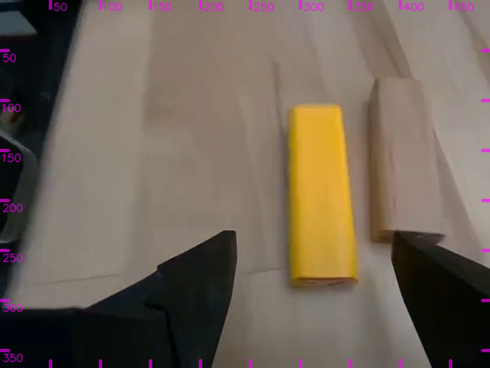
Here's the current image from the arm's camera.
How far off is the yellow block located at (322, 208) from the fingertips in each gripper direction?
3 mm to the right; 4 mm up; 18 mm forward.
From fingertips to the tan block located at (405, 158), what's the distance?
Approx. 53 mm.
